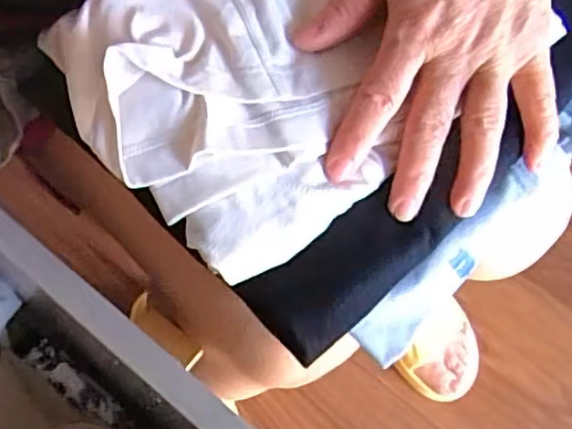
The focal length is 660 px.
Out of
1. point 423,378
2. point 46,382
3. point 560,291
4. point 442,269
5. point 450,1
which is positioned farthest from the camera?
point 560,291

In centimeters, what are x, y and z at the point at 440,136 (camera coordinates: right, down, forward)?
(7.0, -3.6, 31.0)

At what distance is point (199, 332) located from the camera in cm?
37.1

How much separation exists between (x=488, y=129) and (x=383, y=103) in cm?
5.0

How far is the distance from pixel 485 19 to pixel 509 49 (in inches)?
0.72

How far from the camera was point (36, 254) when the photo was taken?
0.356 meters

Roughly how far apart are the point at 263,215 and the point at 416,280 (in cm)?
8.8

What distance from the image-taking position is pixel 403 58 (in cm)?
30.0

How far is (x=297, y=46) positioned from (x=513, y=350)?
0.570m

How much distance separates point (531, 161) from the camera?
33.0 centimetres

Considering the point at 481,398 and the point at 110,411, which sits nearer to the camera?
the point at 110,411

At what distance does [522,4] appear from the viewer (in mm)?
303

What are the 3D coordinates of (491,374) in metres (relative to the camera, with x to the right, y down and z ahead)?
(0.223, 0.175, 0.758)

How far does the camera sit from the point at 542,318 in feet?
2.657

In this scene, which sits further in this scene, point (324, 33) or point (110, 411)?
point (110, 411)

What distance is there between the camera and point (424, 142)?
309 millimetres

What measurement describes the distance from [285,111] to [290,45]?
3.9 cm

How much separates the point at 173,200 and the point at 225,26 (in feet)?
0.303

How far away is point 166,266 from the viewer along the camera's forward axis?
373 millimetres

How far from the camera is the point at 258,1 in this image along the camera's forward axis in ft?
1.047

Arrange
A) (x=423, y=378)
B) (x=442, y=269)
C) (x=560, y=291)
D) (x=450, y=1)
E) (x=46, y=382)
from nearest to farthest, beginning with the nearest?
(x=450, y=1) → (x=442, y=269) → (x=46, y=382) → (x=423, y=378) → (x=560, y=291)

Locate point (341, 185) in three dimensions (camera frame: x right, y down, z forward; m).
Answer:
(0.025, -0.014, 0.305)
